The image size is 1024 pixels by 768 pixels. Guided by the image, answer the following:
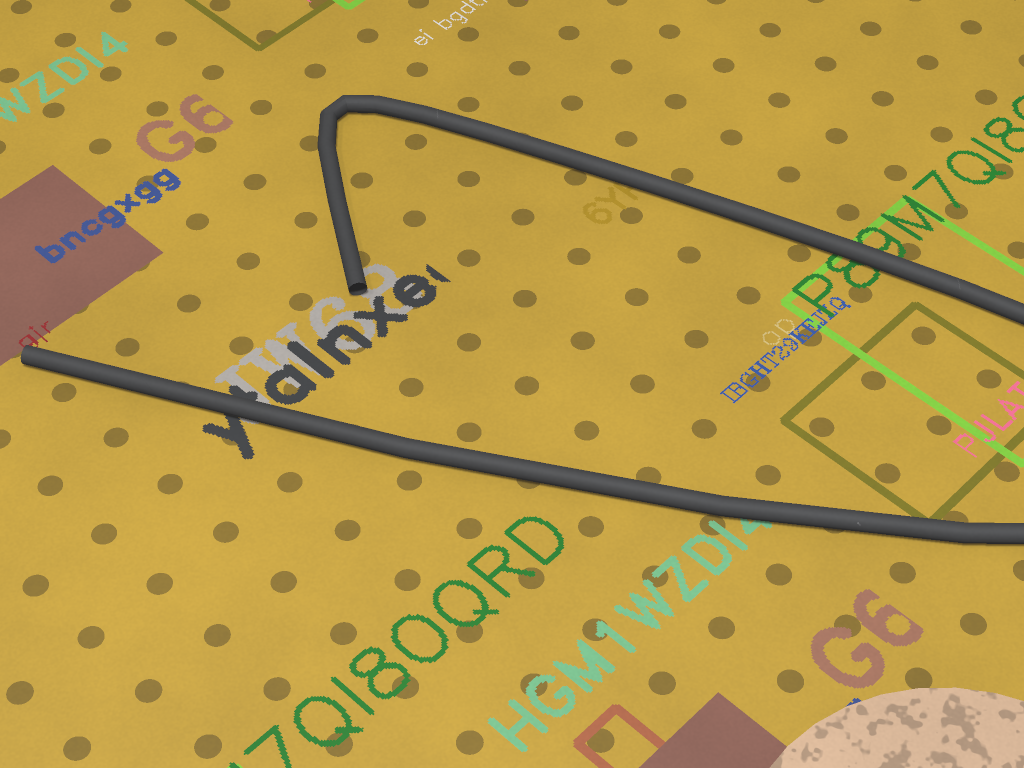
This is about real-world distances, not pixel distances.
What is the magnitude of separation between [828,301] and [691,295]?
31 mm

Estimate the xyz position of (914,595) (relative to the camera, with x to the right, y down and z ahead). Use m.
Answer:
(0.083, 0.043, 0.451)

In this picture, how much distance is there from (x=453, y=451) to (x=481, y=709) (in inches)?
2.41

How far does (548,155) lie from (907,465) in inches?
4.67

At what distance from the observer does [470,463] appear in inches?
18.47

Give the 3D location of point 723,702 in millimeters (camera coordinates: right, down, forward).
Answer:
(42, 63, 436)

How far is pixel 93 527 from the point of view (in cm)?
46.3

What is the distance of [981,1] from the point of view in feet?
1.857

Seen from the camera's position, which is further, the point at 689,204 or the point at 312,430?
the point at 689,204

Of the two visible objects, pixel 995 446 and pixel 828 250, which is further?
pixel 828 250

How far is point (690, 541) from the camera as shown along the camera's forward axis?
1.510 ft

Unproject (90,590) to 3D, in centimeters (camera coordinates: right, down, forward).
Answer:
(-8.7, 4.3, 45.3)

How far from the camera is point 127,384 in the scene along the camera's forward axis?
0.484 meters

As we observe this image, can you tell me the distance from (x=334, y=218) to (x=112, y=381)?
67 millimetres

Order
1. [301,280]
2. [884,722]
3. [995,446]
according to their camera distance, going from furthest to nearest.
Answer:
[301,280] → [995,446] → [884,722]

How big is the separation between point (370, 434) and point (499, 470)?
0.029 meters

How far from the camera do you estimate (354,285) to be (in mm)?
506

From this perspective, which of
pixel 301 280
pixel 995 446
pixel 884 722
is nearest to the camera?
pixel 884 722

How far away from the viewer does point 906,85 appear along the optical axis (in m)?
0.547

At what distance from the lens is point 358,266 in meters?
0.504

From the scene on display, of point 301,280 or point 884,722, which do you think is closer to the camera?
point 884,722

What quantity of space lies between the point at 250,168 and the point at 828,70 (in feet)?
0.479

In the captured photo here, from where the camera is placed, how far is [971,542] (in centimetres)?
45.8
